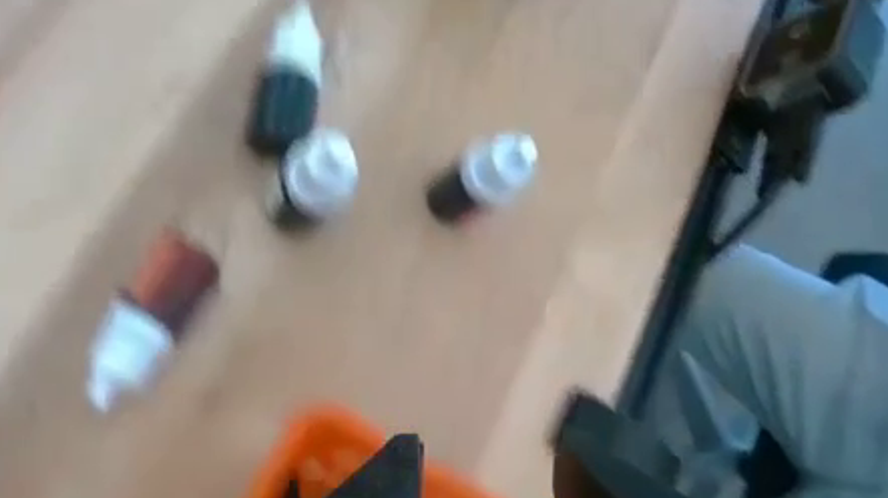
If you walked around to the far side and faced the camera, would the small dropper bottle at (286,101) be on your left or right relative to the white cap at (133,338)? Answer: Left
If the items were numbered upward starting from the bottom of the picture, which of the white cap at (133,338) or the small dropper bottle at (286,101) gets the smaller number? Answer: The white cap
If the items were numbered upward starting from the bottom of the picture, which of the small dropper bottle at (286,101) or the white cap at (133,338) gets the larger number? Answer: The small dropper bottle
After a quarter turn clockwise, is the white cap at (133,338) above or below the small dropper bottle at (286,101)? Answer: Above
